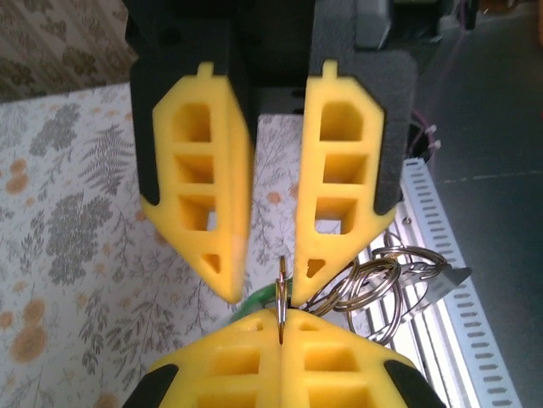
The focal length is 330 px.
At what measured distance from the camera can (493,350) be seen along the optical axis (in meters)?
0.359

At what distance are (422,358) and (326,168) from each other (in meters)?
0.358

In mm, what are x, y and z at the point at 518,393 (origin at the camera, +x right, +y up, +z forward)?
(252, -195, 338)

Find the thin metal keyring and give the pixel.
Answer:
(281,279)

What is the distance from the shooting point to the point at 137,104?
88mm

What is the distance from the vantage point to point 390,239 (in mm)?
433

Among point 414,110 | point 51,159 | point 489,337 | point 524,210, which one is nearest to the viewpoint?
point 489,337

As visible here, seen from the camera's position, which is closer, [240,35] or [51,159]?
[240,35]

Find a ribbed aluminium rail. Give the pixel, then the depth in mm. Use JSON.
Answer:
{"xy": [432, 222], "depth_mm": 440}

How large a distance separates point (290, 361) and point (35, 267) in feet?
1.793

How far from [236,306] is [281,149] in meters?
0.252

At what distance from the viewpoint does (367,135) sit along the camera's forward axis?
0.276 ft

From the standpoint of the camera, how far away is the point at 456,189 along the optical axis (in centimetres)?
45.9

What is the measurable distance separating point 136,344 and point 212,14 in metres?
0.420

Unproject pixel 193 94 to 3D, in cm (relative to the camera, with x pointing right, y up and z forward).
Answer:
(-2.1, 2.9, 8.7)

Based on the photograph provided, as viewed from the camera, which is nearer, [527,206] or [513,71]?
[527,206]

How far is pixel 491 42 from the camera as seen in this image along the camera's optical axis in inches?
23.18

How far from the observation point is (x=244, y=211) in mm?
112

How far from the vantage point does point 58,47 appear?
2.134 ft
